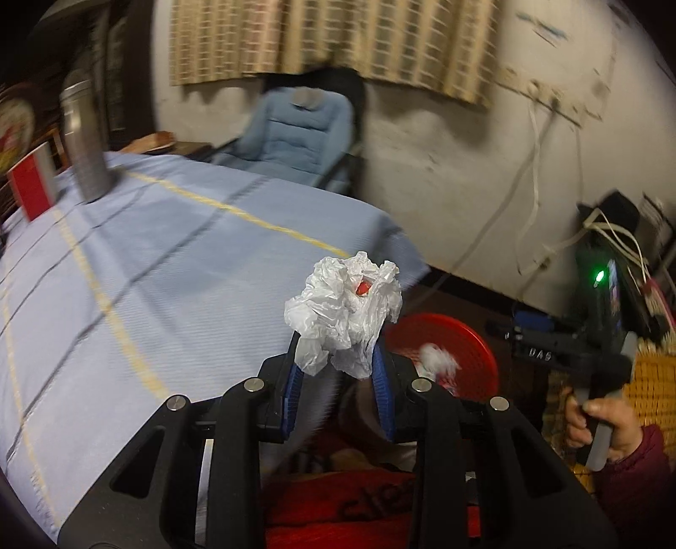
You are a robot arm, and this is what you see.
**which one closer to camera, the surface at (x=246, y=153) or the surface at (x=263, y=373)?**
Of the surface at (x=246, y=153) and the surface at (x=263, y=373), the lower depth value goes to the surface at (x=263, y=373).

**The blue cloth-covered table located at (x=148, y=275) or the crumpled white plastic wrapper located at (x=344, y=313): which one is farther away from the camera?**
Ranking the blue cloth-covered table located at (x=148, y=275) and the crumpled white plastic wrapper located at (x=344, y=313) by depth, the farther comes out as the blue cloth-covered table.

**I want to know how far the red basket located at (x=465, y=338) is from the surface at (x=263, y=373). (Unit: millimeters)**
From the red basket located at (x=465, y=338) to the surface at (x=263, y=373) it is 409 mm.

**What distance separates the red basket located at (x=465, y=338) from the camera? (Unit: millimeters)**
From where the picture was taken, the red basket located at (x=465, y=338) is about 403 mm away.

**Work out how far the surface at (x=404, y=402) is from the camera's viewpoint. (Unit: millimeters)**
The distance from the camera to the surface at (x=404, y=402) comes out to 73 mm.

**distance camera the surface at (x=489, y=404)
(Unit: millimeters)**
The surface at (x=489, y=404) sits 64 mm from the camera.

